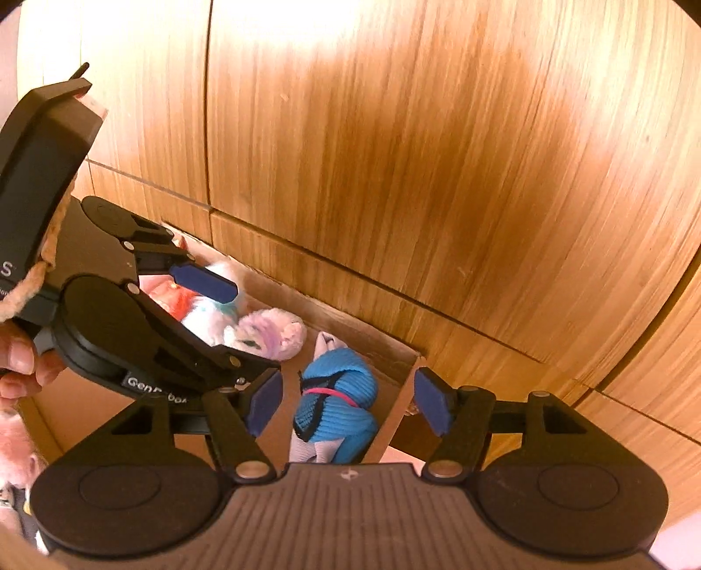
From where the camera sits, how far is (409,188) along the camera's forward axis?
172 millimetres

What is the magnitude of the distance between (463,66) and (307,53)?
87 millimetres

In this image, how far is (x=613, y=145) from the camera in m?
0.105

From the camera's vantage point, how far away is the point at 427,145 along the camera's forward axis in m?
0.152

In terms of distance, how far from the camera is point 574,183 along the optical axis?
4.98 inches

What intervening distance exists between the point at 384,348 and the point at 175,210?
23.8cm

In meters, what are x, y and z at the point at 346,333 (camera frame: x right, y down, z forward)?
(-0.006, 0.026, 0.257)

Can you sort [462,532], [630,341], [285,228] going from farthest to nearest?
[285,228] > [630,341] > [462,532]

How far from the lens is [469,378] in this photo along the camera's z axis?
23.4cm

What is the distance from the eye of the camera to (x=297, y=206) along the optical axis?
21.3 centimetres

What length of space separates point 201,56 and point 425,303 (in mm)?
242

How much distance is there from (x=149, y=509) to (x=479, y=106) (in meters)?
0.183

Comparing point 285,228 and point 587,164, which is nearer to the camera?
point 587,164

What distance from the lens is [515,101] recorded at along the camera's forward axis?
0.118m

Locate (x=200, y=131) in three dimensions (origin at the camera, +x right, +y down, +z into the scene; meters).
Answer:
(-0.120, -0.132, 0.209)

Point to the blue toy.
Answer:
[338,404]

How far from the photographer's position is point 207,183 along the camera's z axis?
0.787ft

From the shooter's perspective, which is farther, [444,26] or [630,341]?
[630,341]
